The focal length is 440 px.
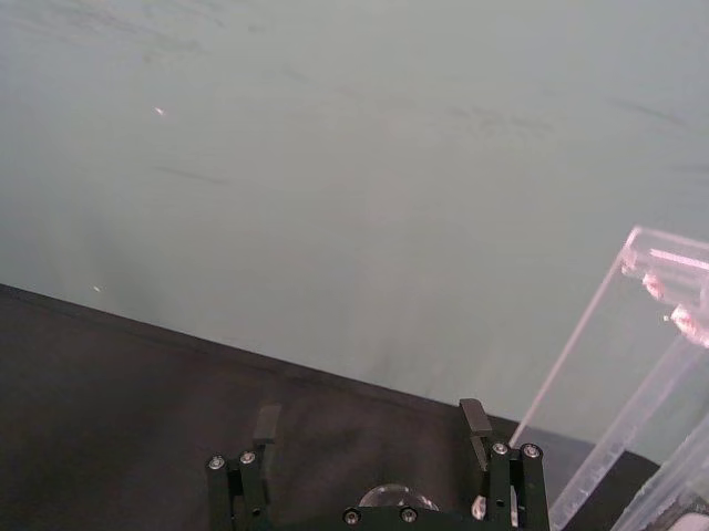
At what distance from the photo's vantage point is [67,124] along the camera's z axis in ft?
2.17

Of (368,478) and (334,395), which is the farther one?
(334,395)

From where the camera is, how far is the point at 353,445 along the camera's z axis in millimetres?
282

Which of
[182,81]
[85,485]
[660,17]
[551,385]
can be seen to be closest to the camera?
[85,485]

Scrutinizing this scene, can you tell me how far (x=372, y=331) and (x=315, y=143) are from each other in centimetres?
34.4

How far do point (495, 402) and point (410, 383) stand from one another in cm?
16.1

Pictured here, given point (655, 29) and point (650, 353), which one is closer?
point (655, 29)

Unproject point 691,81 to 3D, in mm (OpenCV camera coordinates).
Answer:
(390, -214, 498)

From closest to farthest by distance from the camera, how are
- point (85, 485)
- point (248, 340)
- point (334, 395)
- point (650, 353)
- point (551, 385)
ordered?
point (85, 485), point (334, 395), point (650, 353), point (551, 385), point (248, 340)

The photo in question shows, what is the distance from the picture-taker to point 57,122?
665 mm

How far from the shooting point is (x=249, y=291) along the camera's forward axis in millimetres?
773

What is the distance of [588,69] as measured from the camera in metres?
0.51

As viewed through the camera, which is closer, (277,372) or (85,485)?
(85,485)

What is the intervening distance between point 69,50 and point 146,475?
0.63 m

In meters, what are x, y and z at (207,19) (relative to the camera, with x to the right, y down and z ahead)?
(-0.188, -0.321, 0.560)

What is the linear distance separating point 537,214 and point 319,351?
0.45 metres

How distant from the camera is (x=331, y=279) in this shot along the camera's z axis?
731 millimetres

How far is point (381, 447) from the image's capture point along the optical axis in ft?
0.93

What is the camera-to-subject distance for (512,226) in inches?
24.48

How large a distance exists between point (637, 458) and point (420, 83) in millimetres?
457

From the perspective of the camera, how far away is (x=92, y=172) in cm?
69.8

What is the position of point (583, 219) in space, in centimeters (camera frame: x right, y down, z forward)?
(31.6, -6.5, 59.5)

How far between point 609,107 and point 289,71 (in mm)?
402
